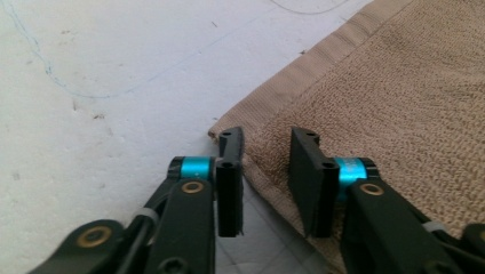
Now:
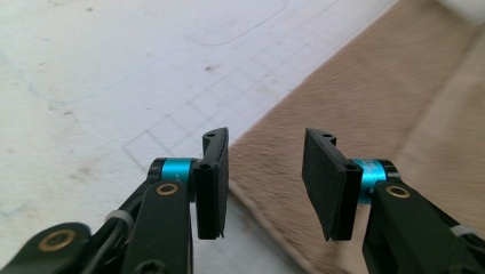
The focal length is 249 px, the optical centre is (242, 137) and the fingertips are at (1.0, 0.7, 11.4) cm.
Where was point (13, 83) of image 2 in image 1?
[26, 61]
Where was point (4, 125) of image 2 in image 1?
[10, 131]
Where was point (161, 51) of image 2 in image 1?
[233, 20]
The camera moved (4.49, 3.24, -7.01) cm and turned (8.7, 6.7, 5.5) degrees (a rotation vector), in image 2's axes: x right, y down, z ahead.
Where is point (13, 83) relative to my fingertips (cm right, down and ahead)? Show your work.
Same point in image 1: (26, 61)
Lens distortion: small
Corrected for the turn = (26, 61) rotated by (-8.7, -6.7, -5.5) degrees = (-28, 118)
Disparity in x = -28 − 13 = -41 px
Pixels from centre = -28 − 242 = -270 px
Depth = (focal length × move right − pixels from centre × move ahead) ÷ disparity = (249 × 4.49 − (-270) × (-7.01)) ÷ (-41) = (1118.01 − 1892.7) ÷ (-41) = -774.69 ÷ (-41) = 18.9 cm
Right of the camera ≈ -17.6 cm
Down from the camera ≈ -4.1 cm
Offset = (right, down, depth) − fingertips = (-17.6, -4.1, 18.9) − (1.0, 0.7, 11.4) = (-18.6, -4.8, 7.5) cm
Between the fingers? no
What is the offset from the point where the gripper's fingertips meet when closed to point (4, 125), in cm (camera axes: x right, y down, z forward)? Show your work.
Same point in image 1: (10, 131)
Lens distortion: small
Corrected for the turn = (10, 131) rotated by (-8.7, -6.7, -5.5) degrees = (-53, 198)
Disparity in y = 198 − 125 = 73 px
Pixels from centre = 198 − 137 = 61 px
Depth = (focal length × move down − pixels from centre × move ahead) ÷ disparity = (249 × 3.24 − 61 × (-7.01)) ÷ 73 = (806.76 − (-427.61)) ÷ 73 = 1234.37 ÷ 73 = 16.9 cm
Right of the camera ≈ -16.3 cm
Down from the camera ≈ -0.8 cm
Offset = (right, down, depth) − fingertips = (-16.3, -0.8, 16.9) − (1.0, 0.7, 11.4) = (-17.3, -1.5, 5.5) cm
Between the fingers? no
